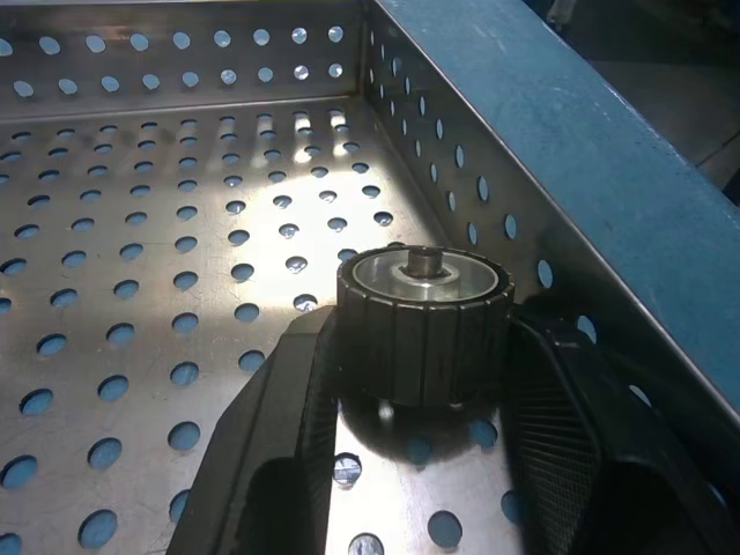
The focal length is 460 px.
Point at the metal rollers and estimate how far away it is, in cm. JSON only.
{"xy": [423, 322], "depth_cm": 9.0}
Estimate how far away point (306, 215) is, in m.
0.159
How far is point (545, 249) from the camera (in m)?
0.109
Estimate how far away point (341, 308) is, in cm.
10.2
